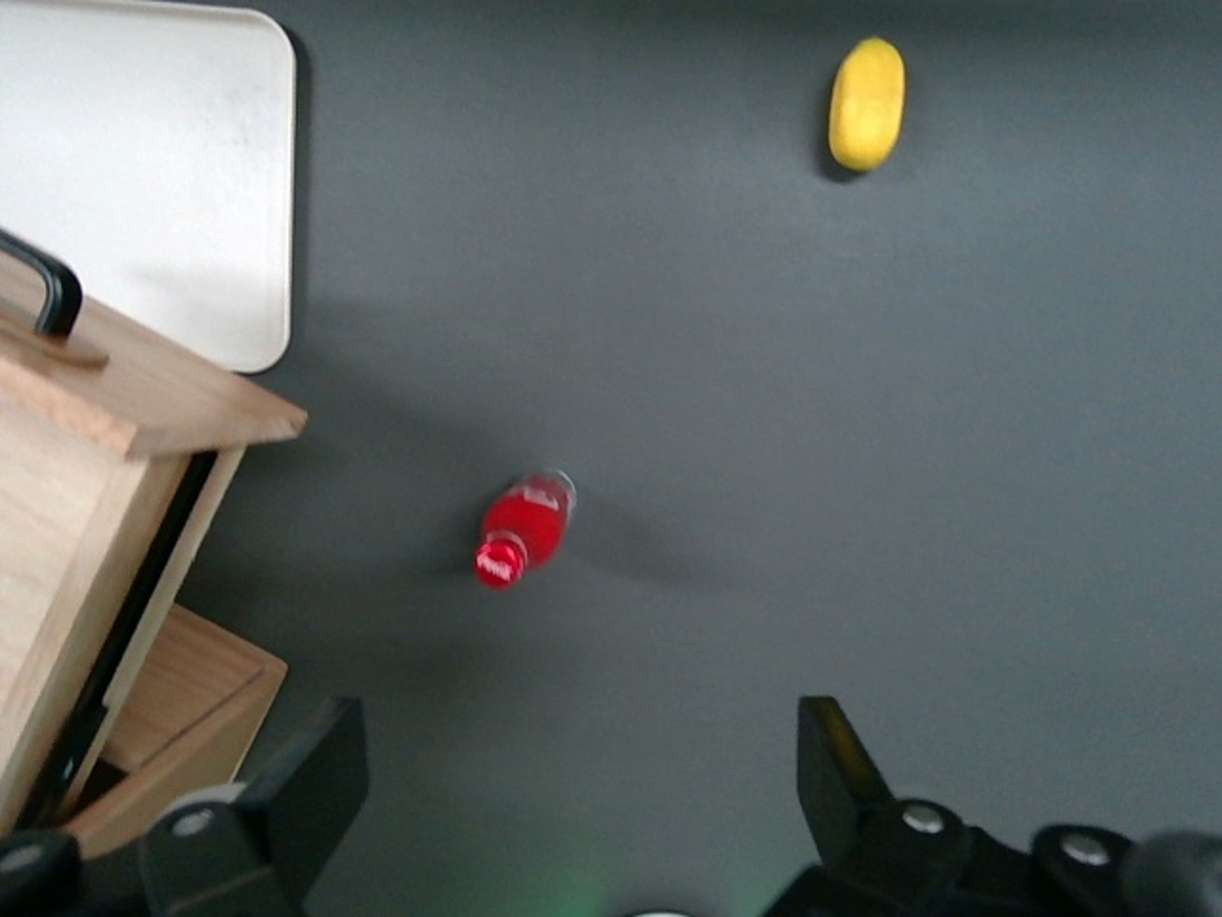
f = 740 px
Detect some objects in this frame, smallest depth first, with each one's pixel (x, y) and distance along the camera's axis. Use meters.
wooden box: [121, 446]; 0.285 m
red soda bottle: [524, 528]; 0.498 m
yellow mango: [867, 98]; 0.512 m
white tray: [147, 148]; 0.574 m

